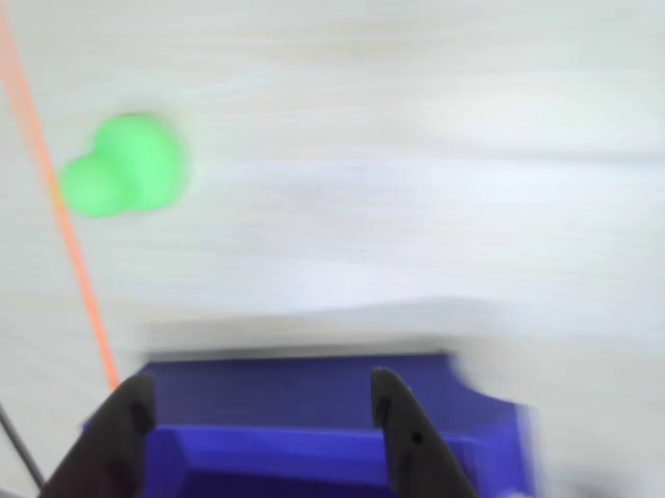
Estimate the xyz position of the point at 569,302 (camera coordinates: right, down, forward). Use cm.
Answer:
(12.7, 1.4, 17.2)

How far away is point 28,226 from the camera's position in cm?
24.9

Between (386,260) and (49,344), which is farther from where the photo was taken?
(49,344)

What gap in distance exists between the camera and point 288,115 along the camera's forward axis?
180 mm

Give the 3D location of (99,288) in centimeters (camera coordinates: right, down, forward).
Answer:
(-14.1, 1.1, 25.0)

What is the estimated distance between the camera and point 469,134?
0.16m

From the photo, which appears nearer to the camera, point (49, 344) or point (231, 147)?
point (231, 147)

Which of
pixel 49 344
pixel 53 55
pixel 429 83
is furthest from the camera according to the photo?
pixel 49 344

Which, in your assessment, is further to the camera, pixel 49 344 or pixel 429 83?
pixel 49 344

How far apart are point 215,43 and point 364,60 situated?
75 millimetres

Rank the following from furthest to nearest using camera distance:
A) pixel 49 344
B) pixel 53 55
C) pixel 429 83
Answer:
pixel 49 344 > pixel 53 55 > pixel 429 83

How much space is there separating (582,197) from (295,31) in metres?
0.15

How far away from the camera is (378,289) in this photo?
194 millimetres

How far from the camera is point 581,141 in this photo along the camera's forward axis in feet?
0.49

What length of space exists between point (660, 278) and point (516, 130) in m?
0.09

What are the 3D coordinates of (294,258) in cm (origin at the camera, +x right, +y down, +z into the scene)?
(-0.5, -0.8, 20.2)

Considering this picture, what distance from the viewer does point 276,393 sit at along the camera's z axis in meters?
0.19

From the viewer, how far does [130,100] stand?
0.20m

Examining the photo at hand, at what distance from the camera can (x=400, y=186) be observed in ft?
0.57

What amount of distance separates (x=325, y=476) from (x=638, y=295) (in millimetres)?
208

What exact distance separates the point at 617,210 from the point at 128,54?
9.79 inches

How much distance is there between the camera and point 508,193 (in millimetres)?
164

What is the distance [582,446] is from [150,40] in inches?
12.19
